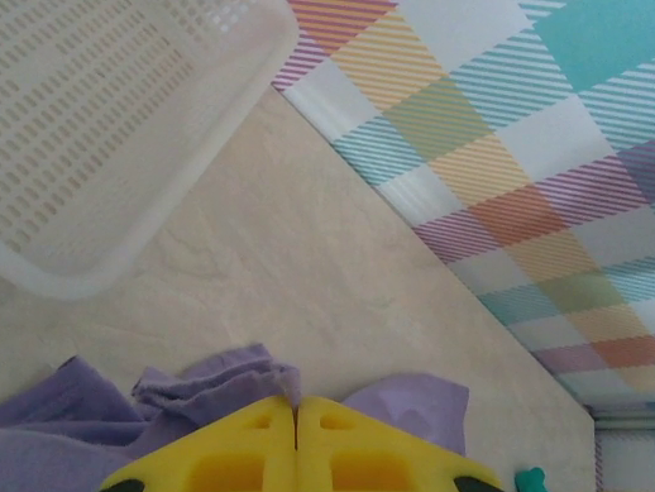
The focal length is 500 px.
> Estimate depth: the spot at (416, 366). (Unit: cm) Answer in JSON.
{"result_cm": 61.3}
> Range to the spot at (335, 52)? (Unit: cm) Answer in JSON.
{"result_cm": 51.7}
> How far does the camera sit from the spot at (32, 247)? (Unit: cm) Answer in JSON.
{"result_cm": 33.5}
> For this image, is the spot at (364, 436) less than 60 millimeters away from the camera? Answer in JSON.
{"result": false}
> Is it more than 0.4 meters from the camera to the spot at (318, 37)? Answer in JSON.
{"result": true}
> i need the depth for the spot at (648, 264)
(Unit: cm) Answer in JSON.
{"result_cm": 64.6}
